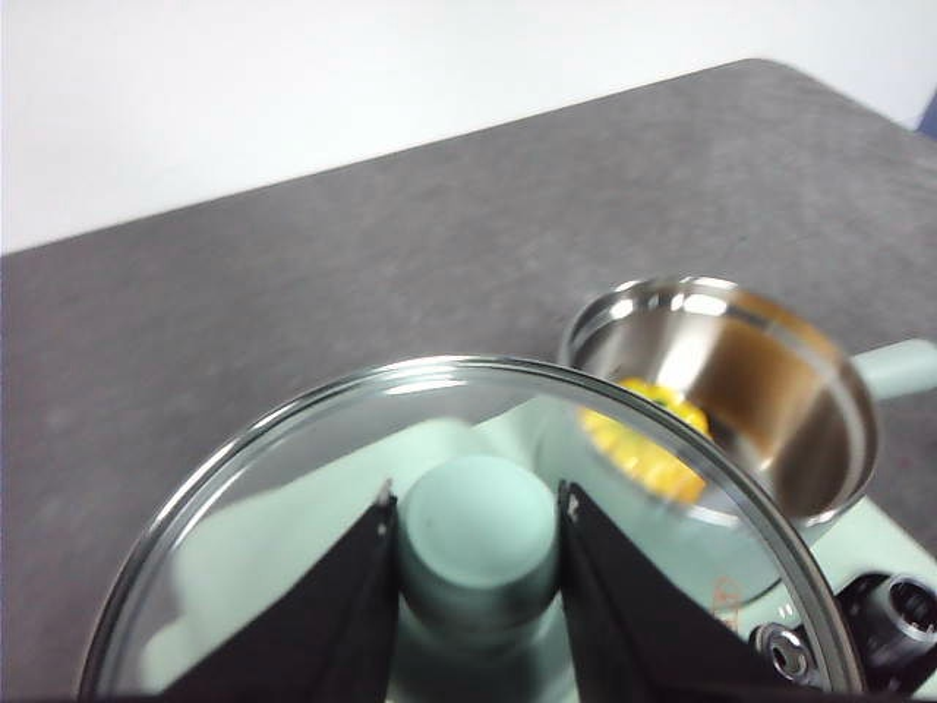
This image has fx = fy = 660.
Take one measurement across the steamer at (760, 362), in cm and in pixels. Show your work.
Physical span: about 13.9 cm
Edges: (645, 279), (877, 447)
Span in pixels = sqrt((877 - 645)^2 + (447 - 279)^2) = 286 px
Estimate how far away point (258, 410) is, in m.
0.472
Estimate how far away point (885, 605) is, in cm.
33.3
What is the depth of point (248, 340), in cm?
51.6
